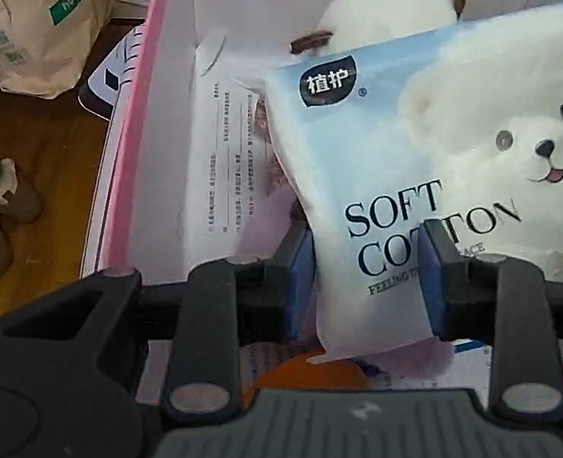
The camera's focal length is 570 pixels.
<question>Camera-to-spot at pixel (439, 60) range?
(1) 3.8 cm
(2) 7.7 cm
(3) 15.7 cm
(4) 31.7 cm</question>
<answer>(3) 15.7 cm</answer>
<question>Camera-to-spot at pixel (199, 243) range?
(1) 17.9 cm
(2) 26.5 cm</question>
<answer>(2) 26.5 cm</answer>
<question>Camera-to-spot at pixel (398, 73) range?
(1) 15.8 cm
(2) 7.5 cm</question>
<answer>(1) 15.8 cm</answer>
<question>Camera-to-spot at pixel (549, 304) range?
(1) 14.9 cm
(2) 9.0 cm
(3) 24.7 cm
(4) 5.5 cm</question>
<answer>(2) 9.0 cm</answer>
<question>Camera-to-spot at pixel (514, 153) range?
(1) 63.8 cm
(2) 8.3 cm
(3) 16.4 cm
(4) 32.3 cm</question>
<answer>(3) 16.4 cm</answer>
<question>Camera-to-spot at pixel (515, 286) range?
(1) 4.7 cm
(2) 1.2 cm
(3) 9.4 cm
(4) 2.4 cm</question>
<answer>(3) 9.4 cm</answer>
